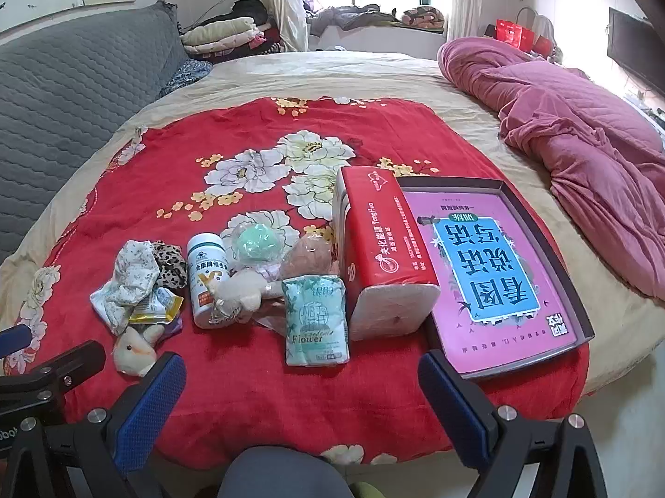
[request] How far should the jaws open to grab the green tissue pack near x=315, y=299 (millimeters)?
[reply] Probably around 50 mm.
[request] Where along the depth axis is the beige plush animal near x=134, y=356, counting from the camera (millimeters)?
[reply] About 246 mm.
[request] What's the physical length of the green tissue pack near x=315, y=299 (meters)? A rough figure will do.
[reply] Estimated 0.08 m.
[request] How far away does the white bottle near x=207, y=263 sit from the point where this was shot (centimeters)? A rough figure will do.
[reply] Looks like 30 cm.
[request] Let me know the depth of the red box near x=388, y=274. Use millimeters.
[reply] Looks like 223 mm.
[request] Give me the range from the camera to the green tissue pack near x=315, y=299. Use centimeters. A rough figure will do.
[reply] That's 24 cm.
